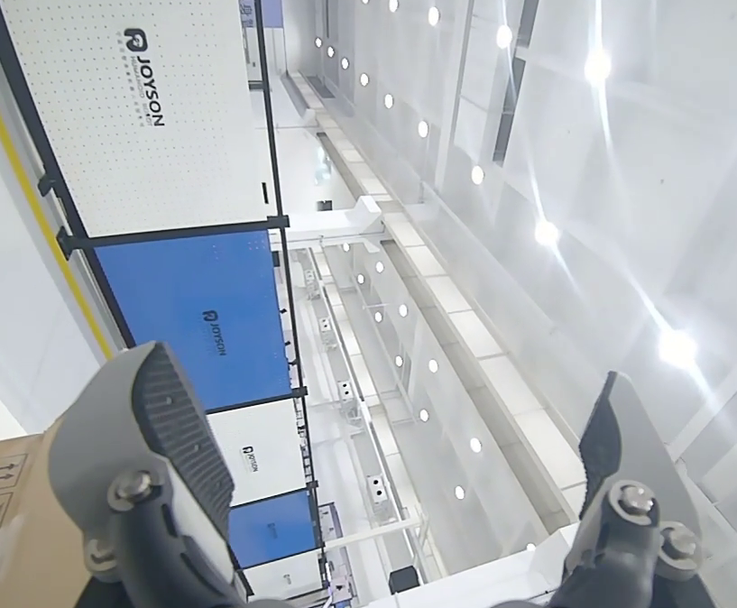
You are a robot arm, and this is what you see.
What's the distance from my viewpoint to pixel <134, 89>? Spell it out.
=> Seven feet.
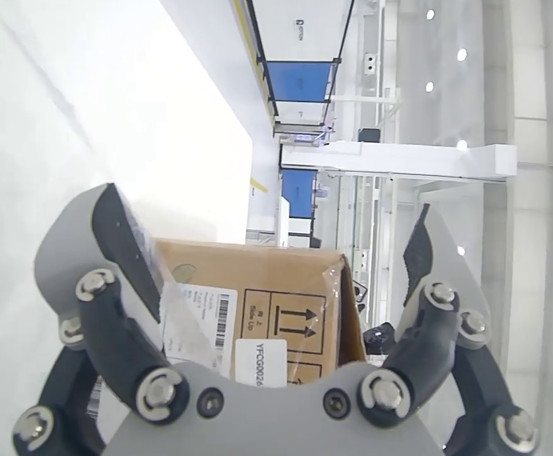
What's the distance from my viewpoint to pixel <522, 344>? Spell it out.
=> Fifteen feet.
